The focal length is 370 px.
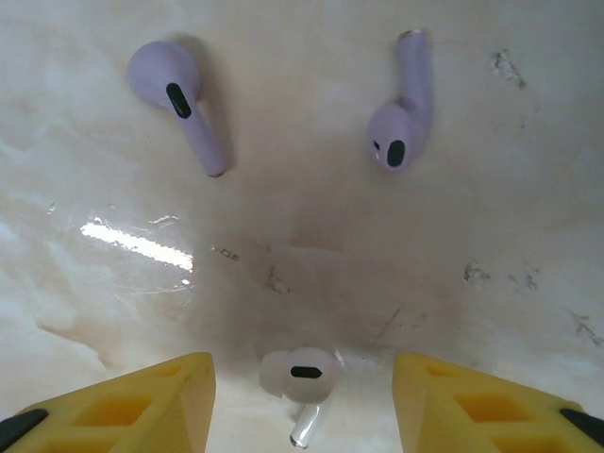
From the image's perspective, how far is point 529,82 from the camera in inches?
3.56

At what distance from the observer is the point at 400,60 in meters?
0.090

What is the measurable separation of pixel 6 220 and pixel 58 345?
4.0 cm

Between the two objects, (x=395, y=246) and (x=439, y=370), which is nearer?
(x=439, y=370)

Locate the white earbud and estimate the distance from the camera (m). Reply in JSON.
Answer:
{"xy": [299, 376], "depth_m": 0.098}

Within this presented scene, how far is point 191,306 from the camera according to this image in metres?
0.108

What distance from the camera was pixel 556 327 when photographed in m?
0.105

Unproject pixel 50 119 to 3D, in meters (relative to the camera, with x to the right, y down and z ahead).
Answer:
(-0.066, -0.029, 0.096)

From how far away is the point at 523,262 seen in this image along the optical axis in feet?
0.332

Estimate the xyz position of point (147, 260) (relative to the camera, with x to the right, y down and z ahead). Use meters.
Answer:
(-0.044, 0.008, 0.105)

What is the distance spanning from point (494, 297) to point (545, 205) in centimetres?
2.8

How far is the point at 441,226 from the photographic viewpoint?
10.0 centimetres

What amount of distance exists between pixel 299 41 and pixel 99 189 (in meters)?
0.065

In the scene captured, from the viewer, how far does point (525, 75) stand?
0.295 feet

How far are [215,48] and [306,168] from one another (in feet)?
0.121

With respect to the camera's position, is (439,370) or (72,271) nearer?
(439,370)

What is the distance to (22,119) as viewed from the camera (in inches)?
3.79
